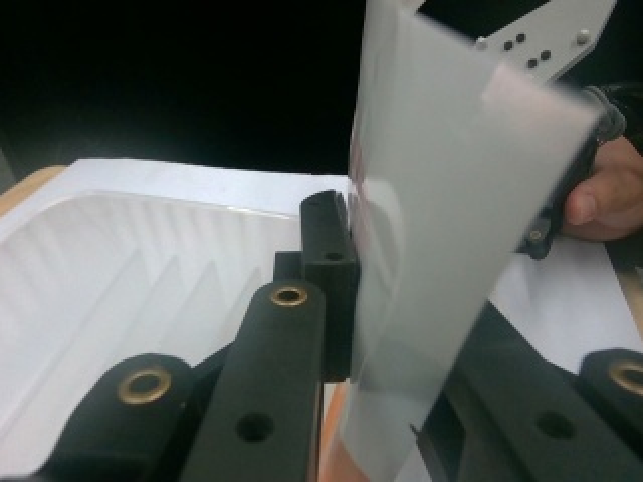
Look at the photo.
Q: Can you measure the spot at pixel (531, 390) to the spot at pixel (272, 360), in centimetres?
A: 3.5 cm.
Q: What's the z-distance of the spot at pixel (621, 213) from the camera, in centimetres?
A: 28.1 cm.
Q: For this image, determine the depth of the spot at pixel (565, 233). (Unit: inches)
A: 13.6 in.
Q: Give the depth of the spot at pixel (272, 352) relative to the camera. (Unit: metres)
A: 0.063 m.
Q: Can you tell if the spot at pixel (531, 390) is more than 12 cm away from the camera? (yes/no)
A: No.
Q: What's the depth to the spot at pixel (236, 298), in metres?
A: 0.248 m.
